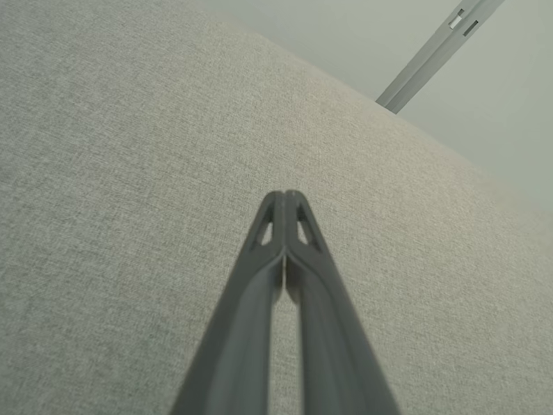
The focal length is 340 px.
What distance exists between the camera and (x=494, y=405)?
21.9 centimetres

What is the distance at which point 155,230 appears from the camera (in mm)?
170

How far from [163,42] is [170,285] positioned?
206 mm

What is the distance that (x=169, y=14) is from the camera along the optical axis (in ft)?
0.992

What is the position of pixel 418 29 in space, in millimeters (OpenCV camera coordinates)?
(281, -351, 642)

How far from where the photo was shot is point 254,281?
7.2cm

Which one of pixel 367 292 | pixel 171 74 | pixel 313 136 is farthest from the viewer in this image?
pixel 313 136

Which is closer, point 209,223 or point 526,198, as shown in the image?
point 209,223

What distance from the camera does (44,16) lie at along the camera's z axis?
21.9 centimetres

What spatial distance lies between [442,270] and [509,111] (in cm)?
69.6

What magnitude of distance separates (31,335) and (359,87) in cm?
74.4

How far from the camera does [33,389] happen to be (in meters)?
0.120

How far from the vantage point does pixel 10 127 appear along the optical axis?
16.2cm

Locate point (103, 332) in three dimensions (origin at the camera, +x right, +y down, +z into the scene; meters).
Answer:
(-0.070, 0.050, 0.139)

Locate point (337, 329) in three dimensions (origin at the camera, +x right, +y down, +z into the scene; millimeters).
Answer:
(11, 23, 64)

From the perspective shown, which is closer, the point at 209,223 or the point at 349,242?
the point at 209,223

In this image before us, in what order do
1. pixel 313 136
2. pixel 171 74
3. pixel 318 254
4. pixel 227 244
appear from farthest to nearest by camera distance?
pixel 313 136
pixel 171 74
pixel 227 244
pixel 318 254

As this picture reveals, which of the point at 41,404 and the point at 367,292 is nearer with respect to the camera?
the point at 41,404

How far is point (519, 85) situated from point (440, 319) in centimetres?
72.4

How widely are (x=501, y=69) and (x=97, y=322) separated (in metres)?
0.851

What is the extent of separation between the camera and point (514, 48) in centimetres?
66.0

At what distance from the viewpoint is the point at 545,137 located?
0.799 metres

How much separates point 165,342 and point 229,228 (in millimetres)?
67
